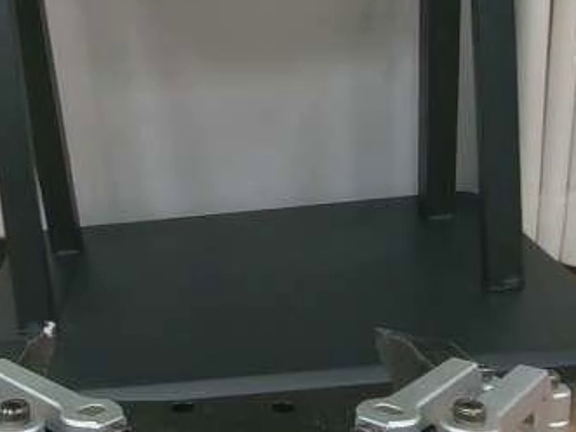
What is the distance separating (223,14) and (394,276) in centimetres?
43.2

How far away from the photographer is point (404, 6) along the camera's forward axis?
98.1 cm

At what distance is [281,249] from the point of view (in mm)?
919

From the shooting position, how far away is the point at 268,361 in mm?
689

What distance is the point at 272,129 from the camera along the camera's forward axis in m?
1.028

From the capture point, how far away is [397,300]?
31.06 inches

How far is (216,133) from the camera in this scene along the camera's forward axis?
102.1cm

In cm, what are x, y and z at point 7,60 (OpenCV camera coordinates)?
(-29.3, -16.4, 67.4)

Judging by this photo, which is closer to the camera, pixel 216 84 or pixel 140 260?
pixel 140 260

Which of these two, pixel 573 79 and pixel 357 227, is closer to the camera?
pixel 573 79

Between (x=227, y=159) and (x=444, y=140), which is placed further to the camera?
(x=227, y=159)

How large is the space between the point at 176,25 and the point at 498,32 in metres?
0.441

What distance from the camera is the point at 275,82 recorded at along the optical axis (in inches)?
39.44

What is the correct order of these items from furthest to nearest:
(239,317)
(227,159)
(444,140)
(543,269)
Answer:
(227,159)
(444,140)
(543,269)
(239,317)

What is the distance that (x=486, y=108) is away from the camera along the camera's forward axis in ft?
2.460

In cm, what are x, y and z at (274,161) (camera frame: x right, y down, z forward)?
(-2.3, -8.5, 104.8)

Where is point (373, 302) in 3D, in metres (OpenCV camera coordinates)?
(0.093, 0.095, 0.786)

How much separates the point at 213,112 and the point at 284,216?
18.8 centimetres

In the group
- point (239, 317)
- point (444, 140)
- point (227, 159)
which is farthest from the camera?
point (227, 159)

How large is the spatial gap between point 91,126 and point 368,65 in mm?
419

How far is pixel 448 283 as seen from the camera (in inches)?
32.22

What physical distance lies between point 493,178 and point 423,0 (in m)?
0.262

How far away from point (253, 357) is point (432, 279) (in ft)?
0.829
